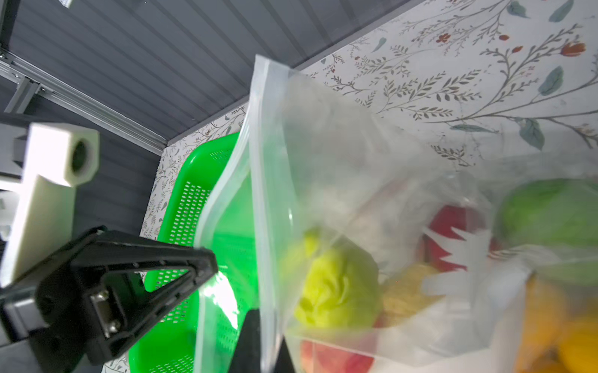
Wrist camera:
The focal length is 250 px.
> Say the depth of the spot at pixel (44,252). A rough figure will do.
Roughly 0.13 m.
> Depth of the spot at pixel (434,78) from the viewer? A rough figure will do.
Roughly 0.36 m.
> What's the camera depth reading for the spot at pixel (89,15)? A rough figure will do.
Roughly 0.45 m.
> Estimate how far the spot at pixel (434,78) lies from the spot at pixel (44,252) in the physical scene. A rough figure will do.
Roughly 0.43 m.
> Can you tell me whether the spot at pixel (421,43) or the spot at pixel (516,356) is closer to the camera?
The spot at pixel (516,356).
> Could you check if the spot at pixel (33,229) is closer to the camera than 0.2 m? (Y/N)
Y.
> depth of the spot at pixel (438,264)
A rough figure will do.
Roughly 0.24 m.
